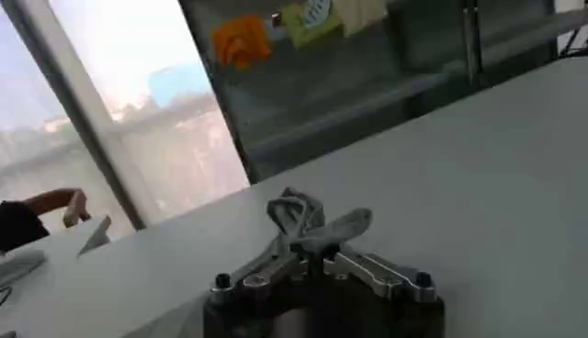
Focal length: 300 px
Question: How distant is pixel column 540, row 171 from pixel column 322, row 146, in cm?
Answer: Estimated: 124.7 centimetres.

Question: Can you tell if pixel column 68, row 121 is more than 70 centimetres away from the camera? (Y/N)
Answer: Y.

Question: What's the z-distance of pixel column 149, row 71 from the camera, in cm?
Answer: Around 151.3 centimetres.

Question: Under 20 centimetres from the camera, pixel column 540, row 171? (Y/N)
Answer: N.

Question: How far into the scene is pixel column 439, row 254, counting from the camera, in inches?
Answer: About 11.4 inches from the camera.

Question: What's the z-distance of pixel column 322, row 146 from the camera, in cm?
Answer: About 158.9 centimetres from the camera.

